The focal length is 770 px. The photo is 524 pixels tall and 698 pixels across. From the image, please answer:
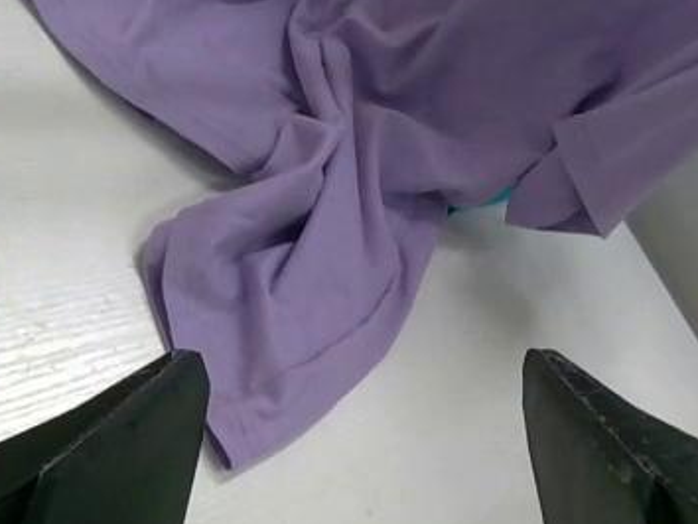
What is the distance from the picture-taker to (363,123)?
520mm

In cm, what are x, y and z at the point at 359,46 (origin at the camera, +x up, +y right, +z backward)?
(15.1, 0.8, -54.3)

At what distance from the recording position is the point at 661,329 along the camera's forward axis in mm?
682

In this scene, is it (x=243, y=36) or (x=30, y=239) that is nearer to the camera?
(x=30, y=239)

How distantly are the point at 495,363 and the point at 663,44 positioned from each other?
229 mm

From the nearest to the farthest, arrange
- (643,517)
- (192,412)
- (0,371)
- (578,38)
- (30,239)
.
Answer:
(643,517)
(192,412)
(0,371)
(30,239)
(578,38)

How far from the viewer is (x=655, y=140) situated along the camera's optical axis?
447 mm

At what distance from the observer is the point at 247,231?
42.3cm

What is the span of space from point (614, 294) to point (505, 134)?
21.8 cm

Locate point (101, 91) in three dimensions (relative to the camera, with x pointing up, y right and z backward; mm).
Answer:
(95, -137, -437)

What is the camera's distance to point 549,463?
123 mm

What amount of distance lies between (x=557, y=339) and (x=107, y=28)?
1.234 feet

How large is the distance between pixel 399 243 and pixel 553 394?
393 mm

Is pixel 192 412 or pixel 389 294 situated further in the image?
pixel 389 294

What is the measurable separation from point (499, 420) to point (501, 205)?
0.20 m

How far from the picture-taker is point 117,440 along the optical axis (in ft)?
0.34

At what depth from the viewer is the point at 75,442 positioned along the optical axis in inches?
3.83

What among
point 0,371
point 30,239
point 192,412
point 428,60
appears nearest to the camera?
point 192,412

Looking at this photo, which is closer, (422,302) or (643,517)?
(643,517)

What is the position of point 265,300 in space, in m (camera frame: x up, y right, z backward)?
(-0.020, -0.044, -0.412)

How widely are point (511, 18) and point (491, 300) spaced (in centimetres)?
19.4

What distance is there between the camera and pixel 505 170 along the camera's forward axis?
0.53 metres

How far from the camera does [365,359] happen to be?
17.59 inches
